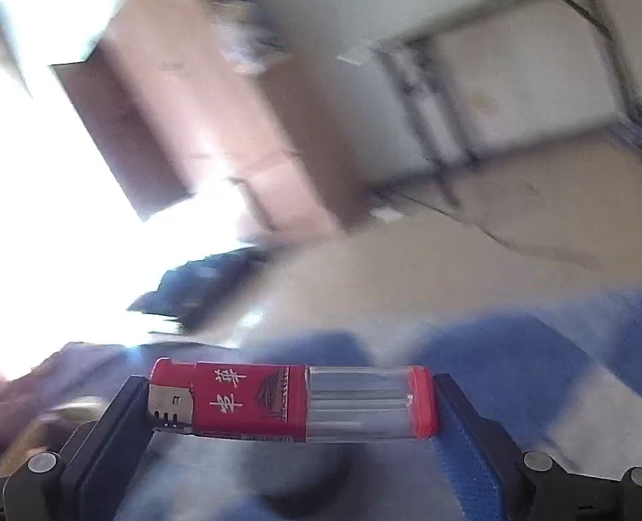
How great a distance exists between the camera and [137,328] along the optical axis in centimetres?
201.3

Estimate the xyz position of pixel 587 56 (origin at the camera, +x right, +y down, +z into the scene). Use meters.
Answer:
(1.132, -0.848, 1.304)

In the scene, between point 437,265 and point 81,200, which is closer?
point 437,265

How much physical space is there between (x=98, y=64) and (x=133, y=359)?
6.986ft

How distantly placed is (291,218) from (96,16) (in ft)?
5.542

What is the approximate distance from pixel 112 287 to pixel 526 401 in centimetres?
243.6

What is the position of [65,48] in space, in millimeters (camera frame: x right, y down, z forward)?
(-1532, -1332, 1930)

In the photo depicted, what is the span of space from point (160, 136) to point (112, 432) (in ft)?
7.461

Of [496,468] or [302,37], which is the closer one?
[496,468]

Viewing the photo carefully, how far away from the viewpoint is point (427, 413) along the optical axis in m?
0.099

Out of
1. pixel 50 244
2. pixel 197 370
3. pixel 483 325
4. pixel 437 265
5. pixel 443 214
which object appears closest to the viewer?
pixel 197 370

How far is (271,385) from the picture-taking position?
101 millimetres

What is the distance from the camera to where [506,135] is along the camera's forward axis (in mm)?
1692

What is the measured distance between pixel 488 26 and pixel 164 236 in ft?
7.069

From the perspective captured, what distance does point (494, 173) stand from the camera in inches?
66.81

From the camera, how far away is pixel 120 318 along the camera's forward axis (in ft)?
7.209

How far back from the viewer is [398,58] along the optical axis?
5.171 feet

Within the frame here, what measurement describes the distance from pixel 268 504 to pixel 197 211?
219.0cm

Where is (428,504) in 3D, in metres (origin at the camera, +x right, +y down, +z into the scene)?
(0.062, 0.133, 0.193)

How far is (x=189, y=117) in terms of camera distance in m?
1.902

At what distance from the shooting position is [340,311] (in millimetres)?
1404

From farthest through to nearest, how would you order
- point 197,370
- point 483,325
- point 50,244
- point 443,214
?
point 50,244, point 443,214, point 483,325, point 197,370

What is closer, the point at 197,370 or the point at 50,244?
the point at 197,370
